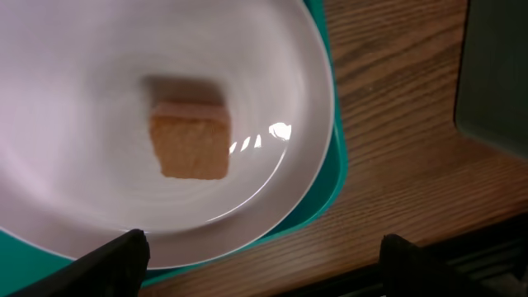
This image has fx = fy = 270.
Robot, is the plate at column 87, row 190 under 200 millimeters from your finger tips?

Yes.

